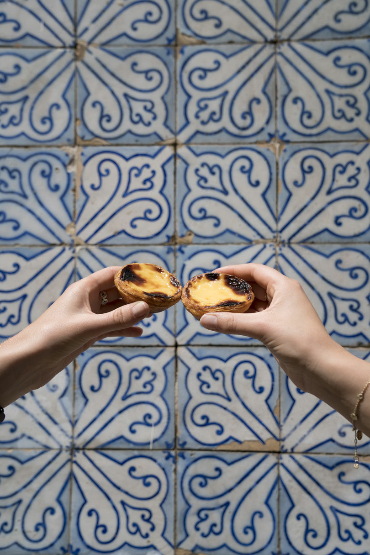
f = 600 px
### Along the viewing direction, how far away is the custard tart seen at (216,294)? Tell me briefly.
Roughly 24.1 inches.

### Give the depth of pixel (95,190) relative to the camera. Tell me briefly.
About 30.9 inches.

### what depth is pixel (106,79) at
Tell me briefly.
31.1 inches, roughly.

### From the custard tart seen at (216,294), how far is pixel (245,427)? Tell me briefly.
It comes to 9.0 inches.

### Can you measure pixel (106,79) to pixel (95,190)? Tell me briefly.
The distance is about 5.8 inches.

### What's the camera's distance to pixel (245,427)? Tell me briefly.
Approximately 29.8 inches.

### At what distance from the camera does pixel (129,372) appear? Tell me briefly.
That's 30.2 inches.

